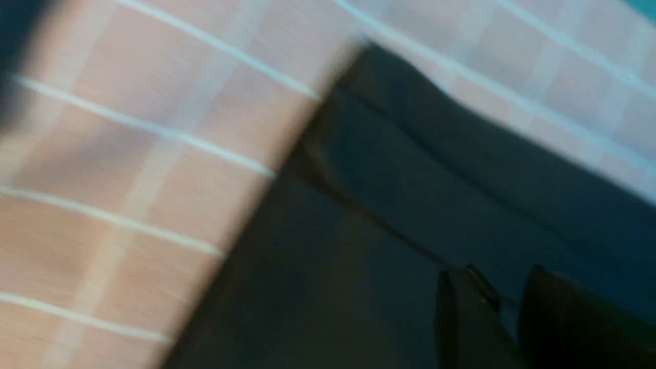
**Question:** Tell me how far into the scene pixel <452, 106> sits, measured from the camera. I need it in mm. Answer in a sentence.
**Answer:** The estimated depth of pixel <452, 106> from the camera is 224 mm.

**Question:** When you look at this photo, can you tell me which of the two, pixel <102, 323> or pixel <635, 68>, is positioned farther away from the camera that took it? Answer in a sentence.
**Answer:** Comparing pixel <635, 68> and pixel <102, 323>, the more distant object is pixel <635, 68>.

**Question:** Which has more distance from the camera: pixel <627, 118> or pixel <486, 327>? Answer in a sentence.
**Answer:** Between pixel <486, 327> and pixel <627, 118>, the object deeper in the scene is pixel <627, 118>.

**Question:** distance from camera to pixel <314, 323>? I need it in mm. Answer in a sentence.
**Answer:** Pixel <314, 323> is at a depth of 209 mm.

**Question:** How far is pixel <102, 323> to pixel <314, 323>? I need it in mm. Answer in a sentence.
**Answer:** Pixel <102, 323> and pixel <314, 323> are 87 mm apart.

